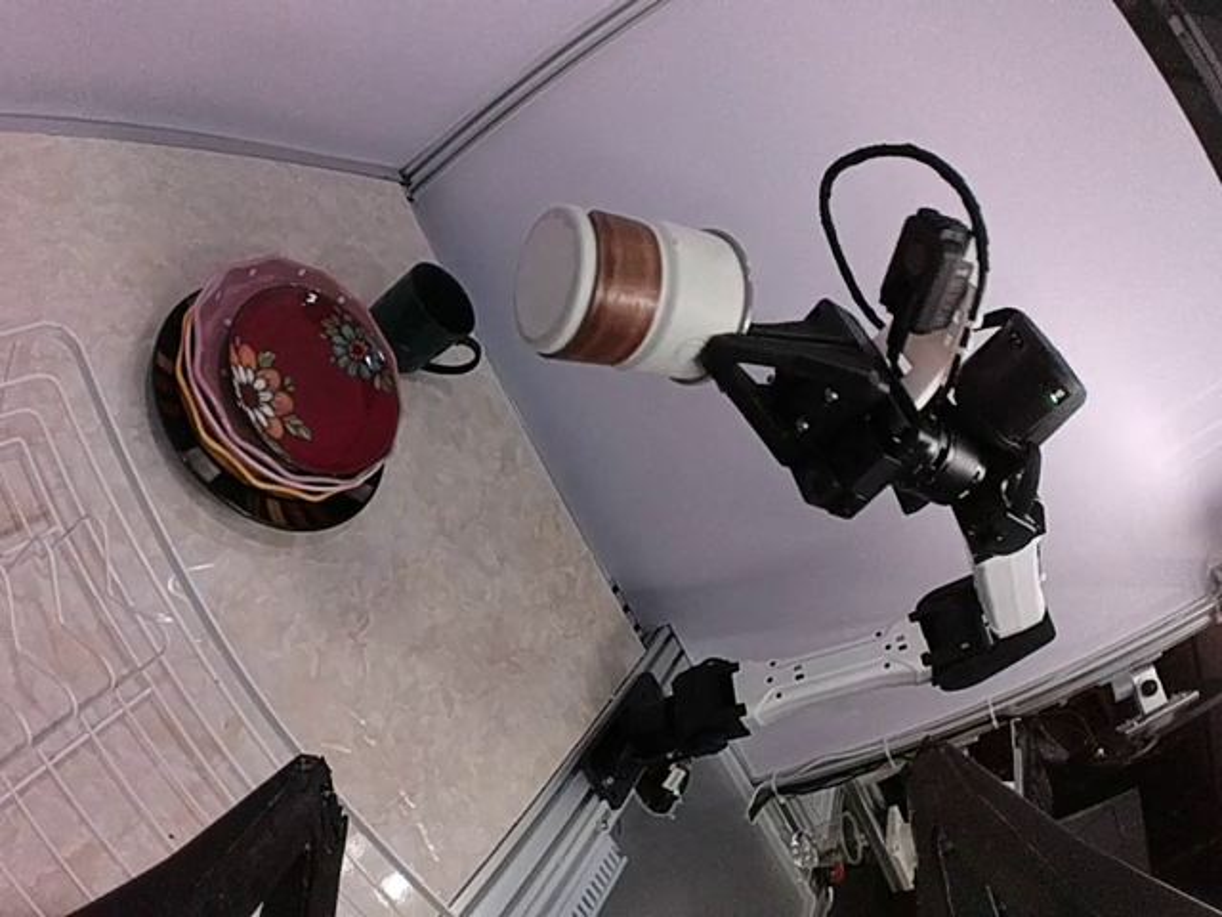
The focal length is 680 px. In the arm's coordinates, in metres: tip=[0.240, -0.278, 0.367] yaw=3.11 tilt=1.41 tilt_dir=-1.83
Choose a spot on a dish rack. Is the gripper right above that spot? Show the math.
Dish rack: at (138, 730)
Where the gripper would land: (83, 857)
Gap right in the image ≈ 0.008 m
Gap up in the image ≈ 0.086 m
Image right, in the arm's axes = (cos(yaw), sin(yaw)) = (cos(3.11), sin(3.11)) = (-1.000, 0.032)
Image up, in the arm's axes = (-sin(yaw), cos(yaw)) = (-0.032, -1.000)
Move = gap right × image right + gap up × image up = 0.008 × (-1.000, 0.032) + 0.086 × (-0.032, -1.000) = (-0.011, -0.086) m
New position = tip + move = (0.240, -0.278) + (-0.011, -0.086) = (0.229, -0.364) m
Distance to move = √((-0.011)² + (-0.086)²) = 0.087 m
Lined up (within 0.02 m)? 0.087 ≥ 0.02, so no
